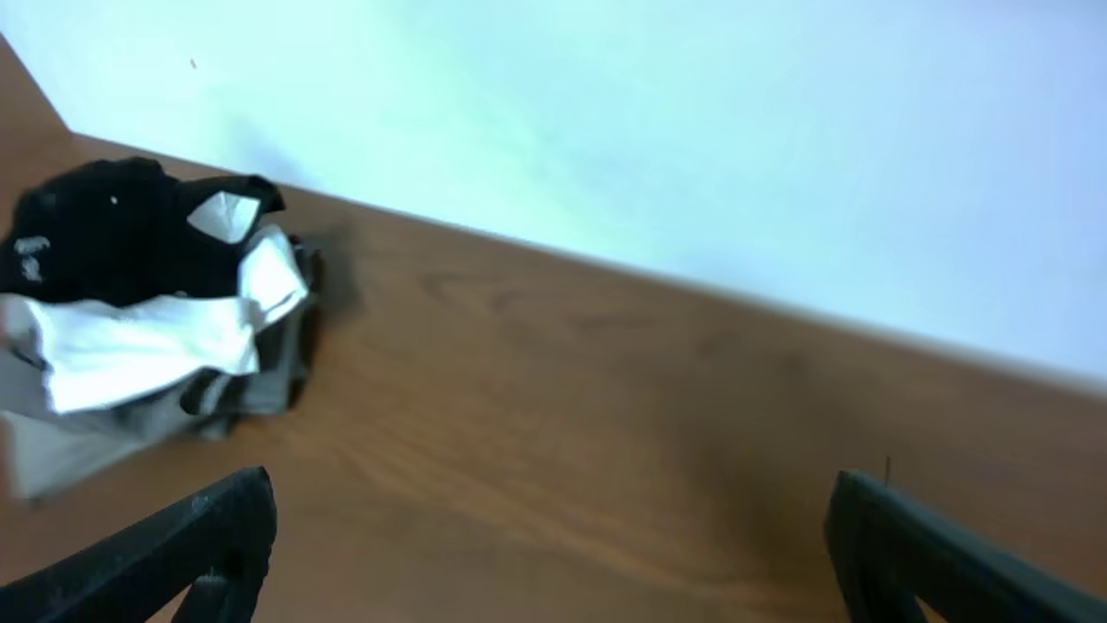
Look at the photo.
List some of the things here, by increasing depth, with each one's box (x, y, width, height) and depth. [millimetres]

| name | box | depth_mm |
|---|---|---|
| white folded cloth | [0, 225, 308, 190] | 487 |
| black folded cloth | [0, 157, 284, 151] | 496 |
| gray folded cloth | [0, 351, 204, 149] | 505 |

